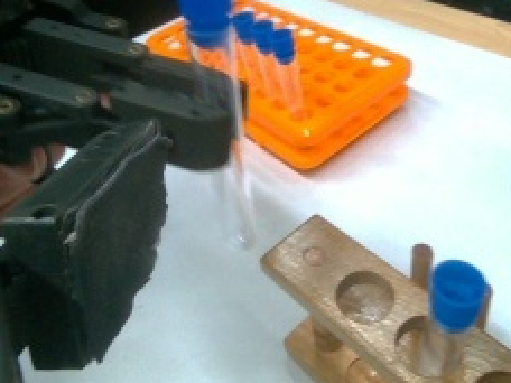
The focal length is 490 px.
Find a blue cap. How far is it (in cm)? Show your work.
Position in the image: (458, 285)
Endpoints: (458, 260), (458, 330)
Span in the image = 330 - 260 = 70 px
Real span ≈ 2.0 cm
Distance from the camera = focal length · real span / span in the image = 490 · 2.0 / 70 = 14.0 cm
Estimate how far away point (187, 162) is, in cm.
16.2
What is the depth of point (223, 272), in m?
0.31
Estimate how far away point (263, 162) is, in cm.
38.8
